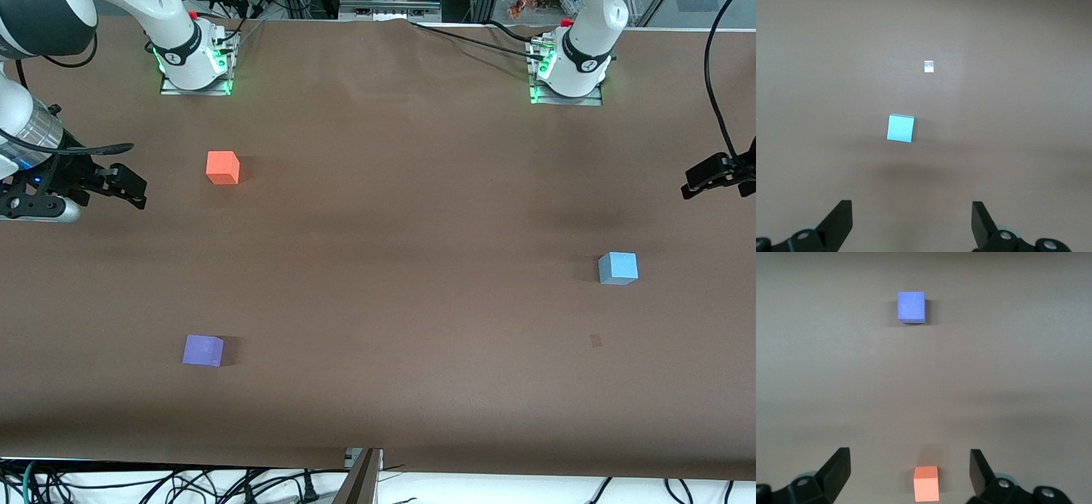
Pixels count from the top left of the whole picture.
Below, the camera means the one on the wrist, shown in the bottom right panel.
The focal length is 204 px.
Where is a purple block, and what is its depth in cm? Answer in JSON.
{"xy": [912, 306], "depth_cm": 45.8}
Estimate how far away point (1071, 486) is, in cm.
56.0
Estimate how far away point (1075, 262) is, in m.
0.493
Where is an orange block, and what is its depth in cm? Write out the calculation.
Position in the image: (927, 483)
Endpoints: (913, 484), (938, 483)
Apparent size = sqrt((938 - 913)^2 + (484 - 483)^2) = 25 px
Actual size ≈ 6.2 cm
Depth = focal length * actual size / apparent size = 204 * 6.2 / 25 = 50.6 cm
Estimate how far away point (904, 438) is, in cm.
56.0
